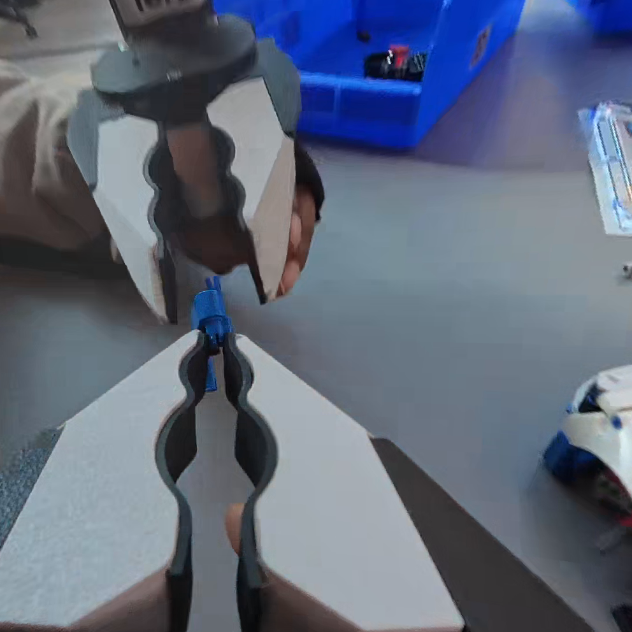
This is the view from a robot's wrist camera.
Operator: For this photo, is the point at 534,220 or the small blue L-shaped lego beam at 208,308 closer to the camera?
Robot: small blue L-shaped lego beam at 208,308
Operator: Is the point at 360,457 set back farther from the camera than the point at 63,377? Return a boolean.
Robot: false
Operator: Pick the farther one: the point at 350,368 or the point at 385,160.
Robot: point at 385,160
